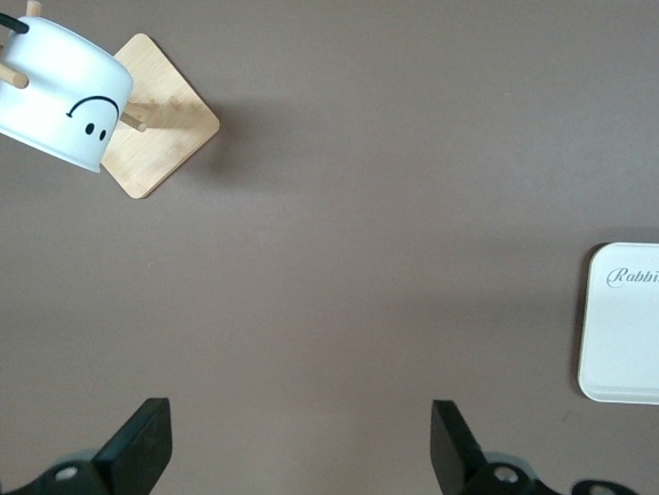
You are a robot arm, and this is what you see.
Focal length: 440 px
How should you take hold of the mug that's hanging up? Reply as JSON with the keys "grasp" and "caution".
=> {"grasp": "Grip the mug gently by its body or rim, keeping clear of the pegs", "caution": "Ease it off its peg without tipping the stand, and don't squeeze hard"}
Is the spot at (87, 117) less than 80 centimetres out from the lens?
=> yes
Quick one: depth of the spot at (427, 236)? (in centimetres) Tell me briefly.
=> The spot at (427, 236) sits about 60.0 centimetres away.
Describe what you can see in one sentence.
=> Above a plain grey-brown surface, a white mug with a simple face drawn on it hangs on a wooden peg stand at the upper left, a white rounded-corner item with lettering is partly visible at the right, and my two black gripper fingers show at the bottom.
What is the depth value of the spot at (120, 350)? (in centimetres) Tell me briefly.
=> Maybe 63.7 centimetres.
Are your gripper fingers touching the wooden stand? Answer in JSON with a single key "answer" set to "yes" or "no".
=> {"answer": "no"}
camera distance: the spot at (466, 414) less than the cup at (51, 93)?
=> no
